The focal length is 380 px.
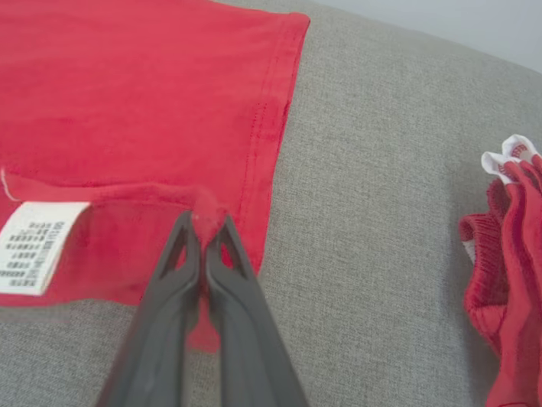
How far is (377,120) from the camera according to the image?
0.878ft

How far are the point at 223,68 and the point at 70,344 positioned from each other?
0.621 ft

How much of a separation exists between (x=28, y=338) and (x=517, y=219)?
234 millimetres

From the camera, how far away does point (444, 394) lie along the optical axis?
19.2cm

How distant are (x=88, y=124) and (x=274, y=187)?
0.113 m

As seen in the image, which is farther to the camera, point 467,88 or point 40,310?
point 467,88

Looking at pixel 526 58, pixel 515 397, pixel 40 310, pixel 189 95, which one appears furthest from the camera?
pixel 526 58

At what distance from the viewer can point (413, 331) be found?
0.202 meters

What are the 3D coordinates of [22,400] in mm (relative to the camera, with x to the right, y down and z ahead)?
(-104, 83, 142)

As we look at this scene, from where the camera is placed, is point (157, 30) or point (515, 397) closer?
point (515, 397)

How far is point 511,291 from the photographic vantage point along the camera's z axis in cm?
18.0

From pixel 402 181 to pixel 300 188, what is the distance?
0.069m

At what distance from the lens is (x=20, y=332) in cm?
15.0

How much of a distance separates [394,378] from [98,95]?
8.73 inches

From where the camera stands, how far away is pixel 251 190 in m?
0.206

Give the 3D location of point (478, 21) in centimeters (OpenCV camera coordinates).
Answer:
(24.2, -21.4, 47.5)

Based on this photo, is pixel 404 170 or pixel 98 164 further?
pixel 404 170

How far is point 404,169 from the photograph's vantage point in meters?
0.252

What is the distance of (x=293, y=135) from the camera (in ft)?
0.789

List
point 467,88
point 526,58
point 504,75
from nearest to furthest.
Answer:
1. point 467,88
2. point 504,75
3. point 526,58

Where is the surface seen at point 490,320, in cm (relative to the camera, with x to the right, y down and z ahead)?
(10.0, 5.4, 18.5)

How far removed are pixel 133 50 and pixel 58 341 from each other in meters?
0.183

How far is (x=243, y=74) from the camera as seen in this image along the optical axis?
0.825 ft
